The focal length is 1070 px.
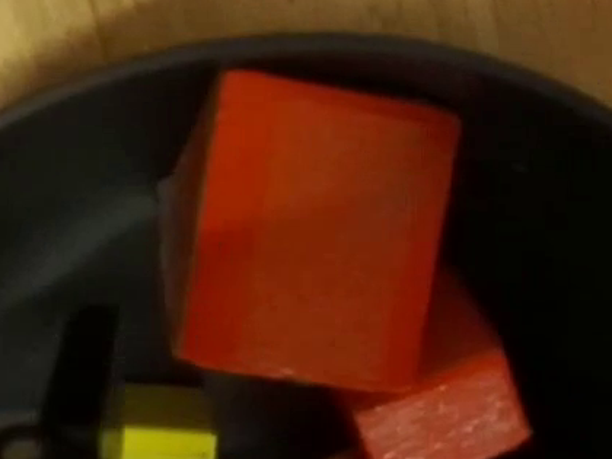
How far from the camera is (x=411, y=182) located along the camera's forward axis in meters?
0.169

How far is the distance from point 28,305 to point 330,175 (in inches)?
2.73

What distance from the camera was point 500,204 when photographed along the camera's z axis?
0.191 metres

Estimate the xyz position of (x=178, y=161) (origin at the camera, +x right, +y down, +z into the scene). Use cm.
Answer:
(-2.3, -1.2, 18.8)

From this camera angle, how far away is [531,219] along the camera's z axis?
7.53 inches

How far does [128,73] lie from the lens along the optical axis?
0.150 meters

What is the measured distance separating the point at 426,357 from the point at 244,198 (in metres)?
0.049

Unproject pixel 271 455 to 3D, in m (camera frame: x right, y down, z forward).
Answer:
(-0.007, 0.047, 0.221)

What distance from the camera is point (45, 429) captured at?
11.6 cm

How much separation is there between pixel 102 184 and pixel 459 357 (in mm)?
70

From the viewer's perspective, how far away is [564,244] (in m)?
0.193

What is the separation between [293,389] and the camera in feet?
0.714

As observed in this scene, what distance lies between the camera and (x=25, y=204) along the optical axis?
182mm

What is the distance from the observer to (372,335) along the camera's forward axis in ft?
0.566

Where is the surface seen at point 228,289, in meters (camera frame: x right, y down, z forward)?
(-0.012, 0.009, 0.166)

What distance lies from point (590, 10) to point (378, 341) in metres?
0.083
